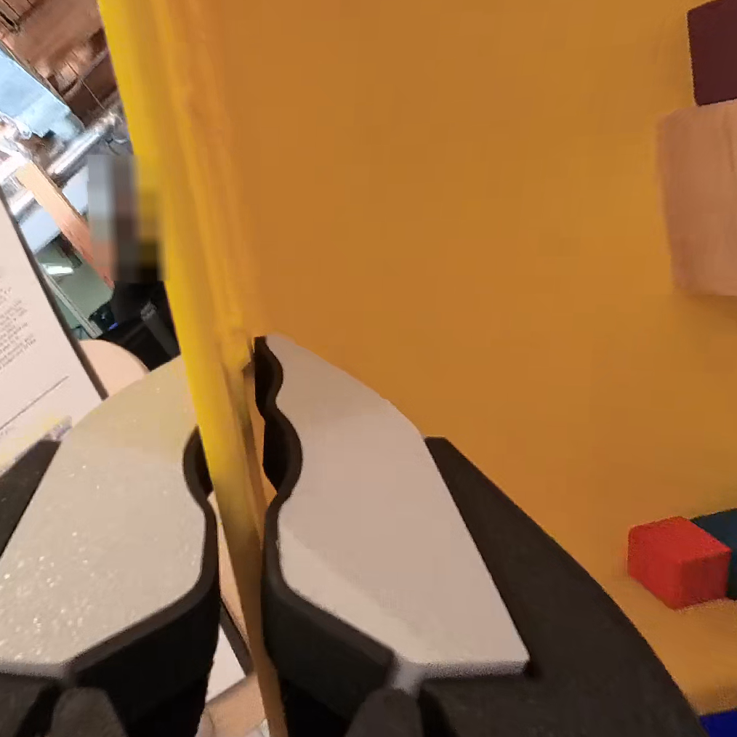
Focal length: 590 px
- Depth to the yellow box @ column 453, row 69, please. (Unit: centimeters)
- around 17.4 centimeters
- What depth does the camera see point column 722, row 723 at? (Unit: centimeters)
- around 18.5 centimeters
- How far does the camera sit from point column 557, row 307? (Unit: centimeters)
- around 19.8 centimeters
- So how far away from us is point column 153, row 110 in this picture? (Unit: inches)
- around 2.9 inches
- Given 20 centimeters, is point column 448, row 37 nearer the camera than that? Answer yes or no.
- yes
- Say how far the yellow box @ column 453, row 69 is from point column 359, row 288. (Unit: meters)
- around 0.064 meters
